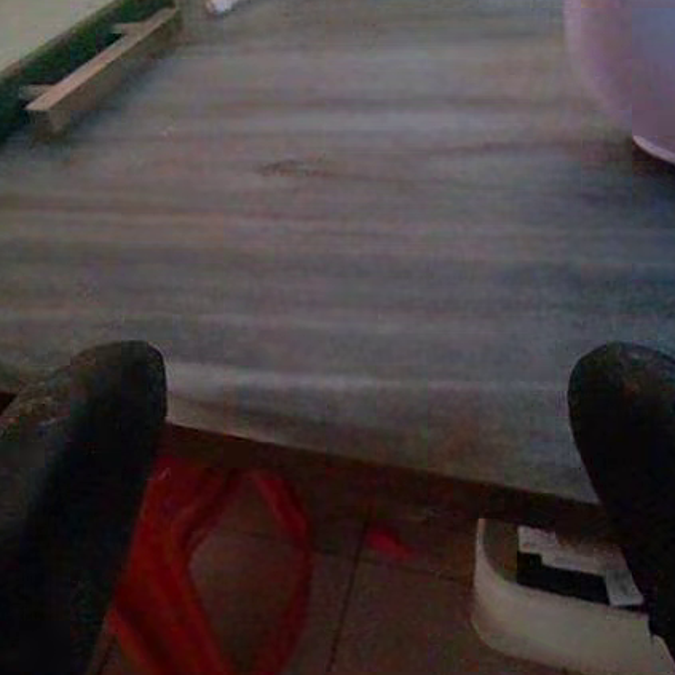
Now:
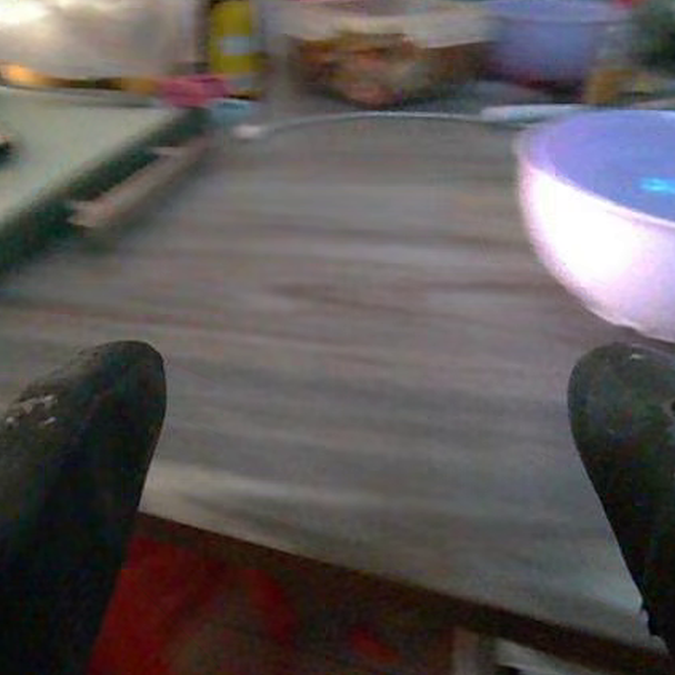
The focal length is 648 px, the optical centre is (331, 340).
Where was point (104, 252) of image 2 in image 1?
[68, 142]
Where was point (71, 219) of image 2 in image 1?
[26, 107]
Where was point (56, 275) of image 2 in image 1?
[16, 170]
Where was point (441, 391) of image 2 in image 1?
[457, 264]
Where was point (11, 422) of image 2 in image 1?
on the gripper
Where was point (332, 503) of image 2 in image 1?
[341, 393]
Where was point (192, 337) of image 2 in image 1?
[171, 225]
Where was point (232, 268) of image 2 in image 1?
[212, 149]
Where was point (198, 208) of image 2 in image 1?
[171, 88]
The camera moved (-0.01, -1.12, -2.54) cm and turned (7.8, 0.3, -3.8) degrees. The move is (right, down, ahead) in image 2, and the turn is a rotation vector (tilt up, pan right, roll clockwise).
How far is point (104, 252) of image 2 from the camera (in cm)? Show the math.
Same point in image 1: (68, 142)
Lens distortion: small
Corrected for the turn = (68, 142) rotated by (-7.8, -0.3, 3.8) degrees = (83, 218)
Disparity in y = 218 - 252 = -34 px
Pixels from centre = 218 - 340 = -122 px
Depth = (focal length * move down - pixels from centre * move ahead) / disparity = (648 * (-1.12) - (-122) * (-2.54)) / (-34) = (-725.76 - 309.88) / (-34) = -1035.64 / (-34) = 30.5 cm
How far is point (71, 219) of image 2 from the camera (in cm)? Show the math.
Same point in image 1: (26, 107)
Lens distortion: small
Corrected for the turn = (26, 107) rotated by (-7.8, -0.3, 3.8) degrees = (47, 183)
Disparity in y = 183 - 219 = -36 px
Pixels from centre = 183 - 340 = -157 px
Depth = (focal length * move down - pixels from centre * move ahead) / disparity = (648 * (-1.12) - (-157) * (-2.54)) / (-36) = (-725.76 - 398.78) / (-36) = -1124.54 / (-36) = 31.2 cm
